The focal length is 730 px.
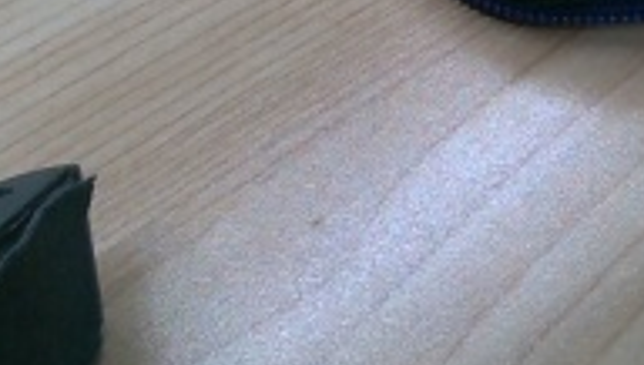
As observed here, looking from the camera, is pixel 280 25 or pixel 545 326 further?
pixel 280 25

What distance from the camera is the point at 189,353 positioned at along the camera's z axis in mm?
98

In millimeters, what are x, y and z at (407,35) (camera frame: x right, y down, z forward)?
(14, -24, 119)

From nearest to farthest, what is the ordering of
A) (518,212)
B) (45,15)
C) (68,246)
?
(68,246) → (518,212) → (45,15)

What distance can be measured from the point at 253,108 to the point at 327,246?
0.084ft

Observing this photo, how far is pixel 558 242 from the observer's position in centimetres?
10.2

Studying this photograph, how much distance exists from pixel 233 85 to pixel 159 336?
4.1 cm

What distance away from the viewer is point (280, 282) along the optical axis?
102mm

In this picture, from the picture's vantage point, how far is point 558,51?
116 millimetres

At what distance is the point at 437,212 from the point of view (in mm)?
105

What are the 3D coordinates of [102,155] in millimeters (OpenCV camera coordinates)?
(-33, -4, 112)

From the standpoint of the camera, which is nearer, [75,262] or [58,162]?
[75,262]

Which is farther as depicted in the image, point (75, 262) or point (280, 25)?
point (280, 25)

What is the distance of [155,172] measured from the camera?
4.35 inches

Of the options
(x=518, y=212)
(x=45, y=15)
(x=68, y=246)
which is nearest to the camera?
(x=68, y=246)

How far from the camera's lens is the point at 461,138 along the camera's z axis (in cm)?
11.0

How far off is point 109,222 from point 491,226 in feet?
0.181

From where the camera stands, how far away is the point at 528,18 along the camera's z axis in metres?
0.115

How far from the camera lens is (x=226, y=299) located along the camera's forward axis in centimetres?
10.1

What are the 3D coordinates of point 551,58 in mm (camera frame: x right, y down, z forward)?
(37, -20, 116)

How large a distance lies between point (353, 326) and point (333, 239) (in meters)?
0.013
